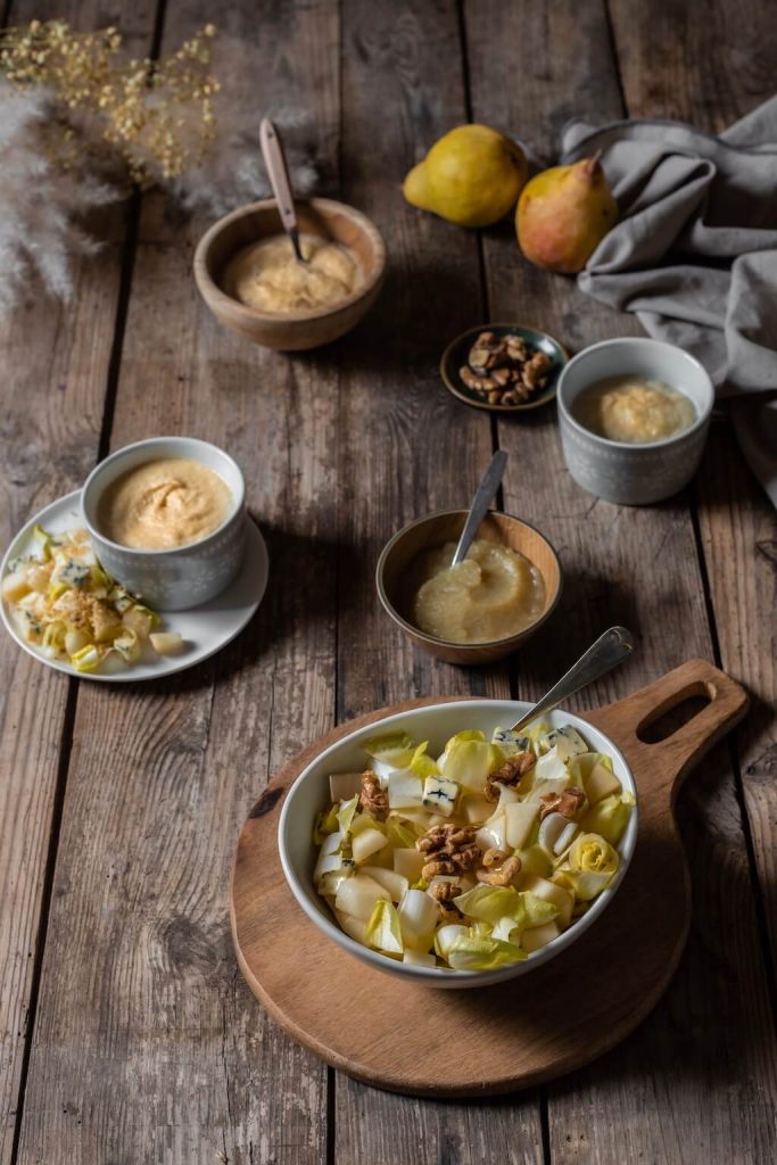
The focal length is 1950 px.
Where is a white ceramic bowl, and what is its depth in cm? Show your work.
Pixel: (436, 735)
Edges: (279, 843), (635, 794)
Size in pixels = √((635 - 279)² + (843 - 794)²) = 359 px
Real size ≈ 18.9 cm
Distance = focal length × real size / size in pixels = 1950 × 18.9 / 359 = 102.7 cm
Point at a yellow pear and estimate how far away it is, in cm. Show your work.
Pixel: (469, 176)
Edges: (404, 195), (526, 159)
Size in pixels = √((526 - 404)² + (195 - 159)²) = 127 px
Real size ≈ 8.8 cm
Distance = focal length × real size / size in pixels = 1950 × 8.8 / 127 = 135.1 cm
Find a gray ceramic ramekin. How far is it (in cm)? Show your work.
Pixel: (180, 562)
Edges: (140, 440), (197, 605)
Size in pixels = √((197 - 140)² + (605 - 440)²) = 175 px
Real size ≈ 10.4 cm
Distance = focal length × real size / size in pixels = 1950 × 10.4 / 175 = 115.9 cm
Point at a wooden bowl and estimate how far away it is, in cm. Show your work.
Pixel: (292, 322)
Edges: (195, 280), (383, 265)
Size in pixels = √((383 - 195)² + (280 - 265)²) = 189 px
Real size ≈ 12.6 cm
Distance = focal length × real size / size in pixels = 1950 × 12.6 / 189 = 130.0 cm
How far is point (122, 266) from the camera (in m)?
1.379
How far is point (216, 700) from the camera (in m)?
1.145
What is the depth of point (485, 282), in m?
1.361
